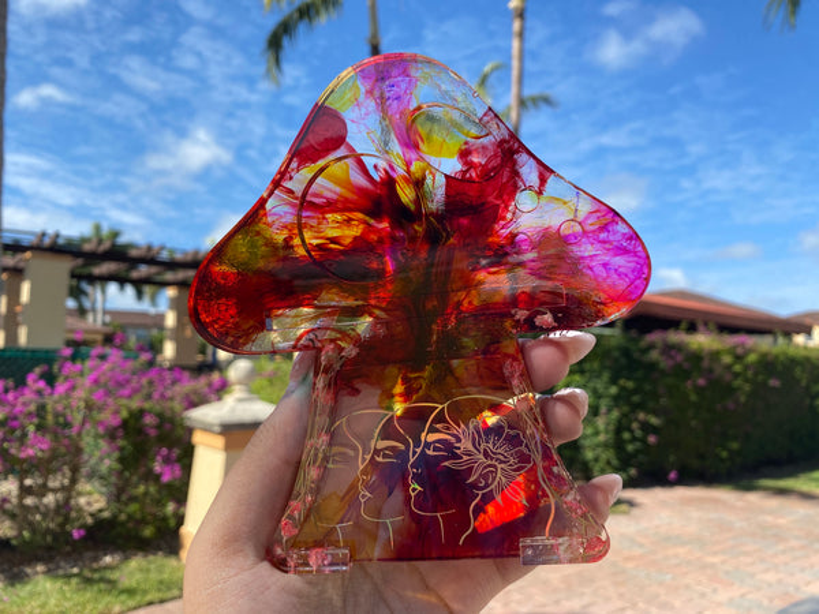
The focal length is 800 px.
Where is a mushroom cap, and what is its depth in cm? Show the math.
Position in the image: (414, 225)
Edges: (209, 254), (619, 217)
Apparent size = √((619 - 209)² + (254 - 217)²) = 412 px
Real size ≈ 12.5 cm
Depth = focal length × real size / apparent size = 800 × 12.5 / 412 = 24.3 cm
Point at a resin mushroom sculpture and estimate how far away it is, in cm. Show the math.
Position in the image: (419, 319)
Edges: (391, 57), (444, 557)
Apparent size = √((444 - 391)² + (557 - 57)²) = 503 px
Real size ≈ 15.3 cm
Depth = focal length × real size / apparent size = 800 × 15.3 / 503 = 24.3 cm
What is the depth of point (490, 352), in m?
0.259
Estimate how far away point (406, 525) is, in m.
0.236
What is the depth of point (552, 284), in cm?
25.7
